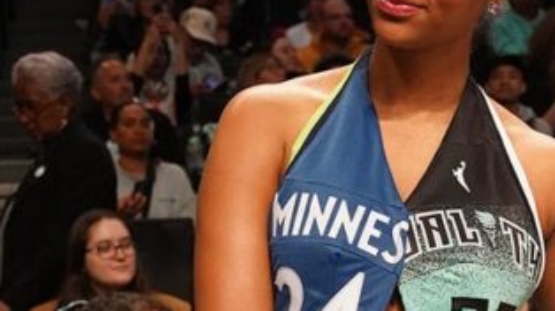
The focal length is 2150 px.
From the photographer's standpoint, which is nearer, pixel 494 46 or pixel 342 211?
pixel 342 211

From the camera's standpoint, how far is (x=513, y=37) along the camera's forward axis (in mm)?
11139

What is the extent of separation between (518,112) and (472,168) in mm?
6489

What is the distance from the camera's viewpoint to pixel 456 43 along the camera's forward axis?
2.82 metres

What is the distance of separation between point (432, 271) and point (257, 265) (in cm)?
22

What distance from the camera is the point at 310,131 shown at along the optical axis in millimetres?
2765

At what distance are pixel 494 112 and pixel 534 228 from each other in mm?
193

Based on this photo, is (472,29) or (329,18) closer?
(472,29)

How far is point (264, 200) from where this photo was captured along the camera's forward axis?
2715 millimetres

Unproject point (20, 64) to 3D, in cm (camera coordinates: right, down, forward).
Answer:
(-98, -35, 829)

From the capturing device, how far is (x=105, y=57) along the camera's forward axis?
10717 millimetres

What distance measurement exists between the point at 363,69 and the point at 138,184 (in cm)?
615

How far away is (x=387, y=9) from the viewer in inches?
108

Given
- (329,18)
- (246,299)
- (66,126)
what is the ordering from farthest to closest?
(329,18) > (66,126) > (246,299)

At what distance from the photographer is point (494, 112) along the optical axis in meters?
2.91

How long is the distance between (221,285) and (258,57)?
7056mm

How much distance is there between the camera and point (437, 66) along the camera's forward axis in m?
2.82

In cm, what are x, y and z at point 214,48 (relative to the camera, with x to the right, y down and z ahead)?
(-33, -57, 1145)

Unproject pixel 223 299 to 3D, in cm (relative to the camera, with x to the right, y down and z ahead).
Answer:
(-7, 18, 267)

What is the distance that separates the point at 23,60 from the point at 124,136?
33.3 inches

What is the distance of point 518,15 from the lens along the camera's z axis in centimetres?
1116

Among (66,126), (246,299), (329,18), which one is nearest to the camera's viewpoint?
(246,299)

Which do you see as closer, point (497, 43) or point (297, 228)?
point (297, 228)
